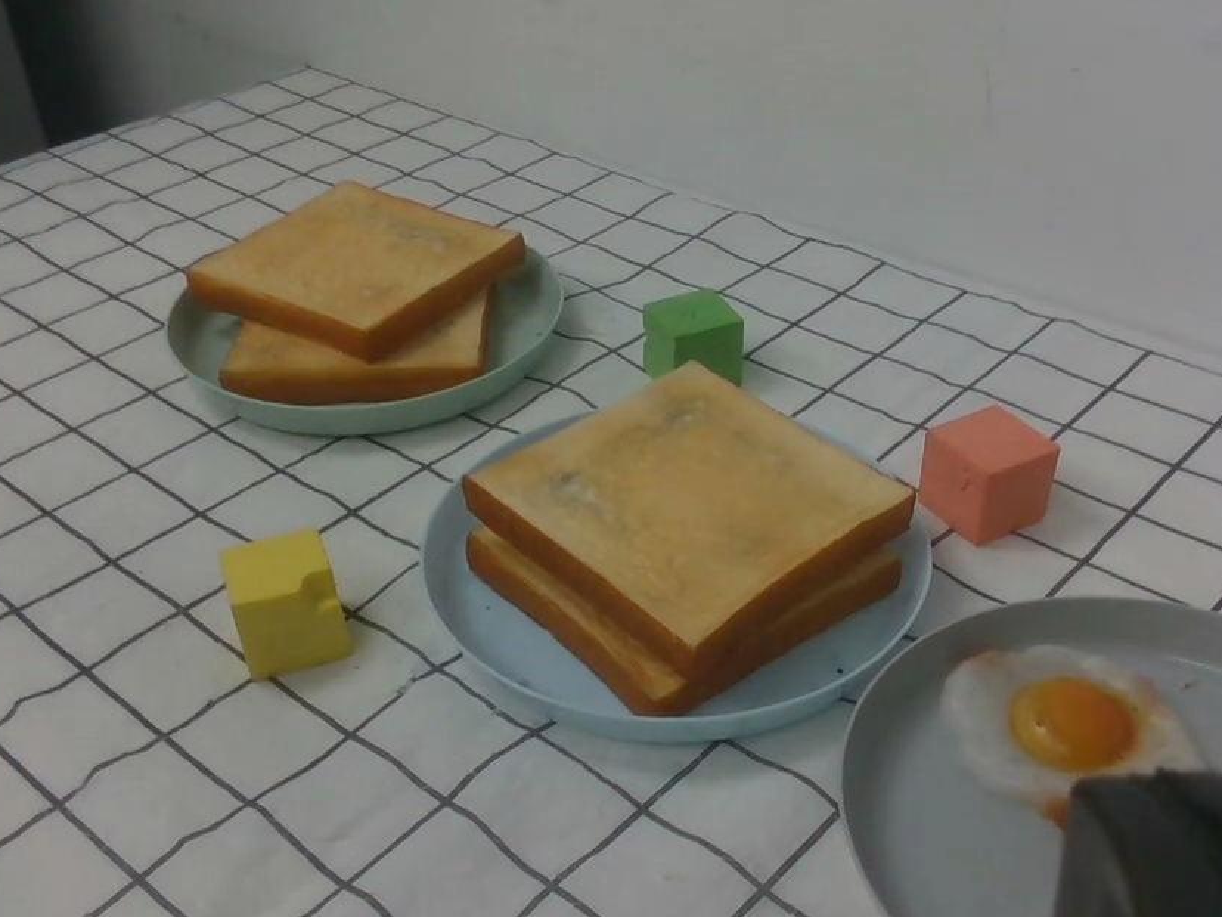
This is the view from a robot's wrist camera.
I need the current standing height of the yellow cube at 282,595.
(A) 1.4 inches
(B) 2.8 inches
A
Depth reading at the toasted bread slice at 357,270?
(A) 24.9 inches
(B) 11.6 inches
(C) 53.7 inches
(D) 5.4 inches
A
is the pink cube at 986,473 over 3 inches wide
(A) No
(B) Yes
A
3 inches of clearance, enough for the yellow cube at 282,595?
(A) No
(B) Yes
B
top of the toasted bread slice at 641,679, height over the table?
0.7 inches.
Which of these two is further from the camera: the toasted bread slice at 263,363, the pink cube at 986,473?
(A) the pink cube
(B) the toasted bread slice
B
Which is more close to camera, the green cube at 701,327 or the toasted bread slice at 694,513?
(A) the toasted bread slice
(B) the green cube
A
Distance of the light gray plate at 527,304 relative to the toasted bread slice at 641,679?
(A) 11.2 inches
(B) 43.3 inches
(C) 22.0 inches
A
